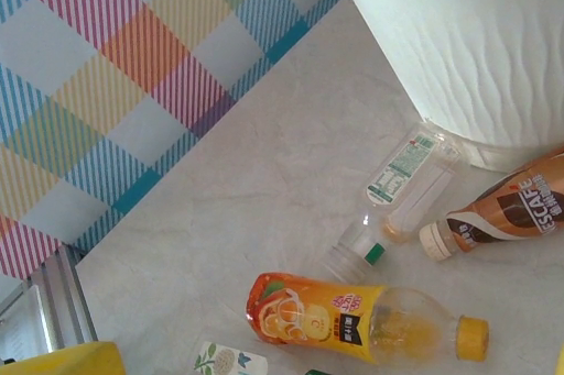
After turning the image 90 degrees clockwise, is the brown coffee bottle @ (535, 205) above or below the orange juice bottle @ (359, 326)? below
If the brown coffee bottle @ (535, 205) were removed, would the number of items to the right of the gripper, from the camera's view, go down? yes
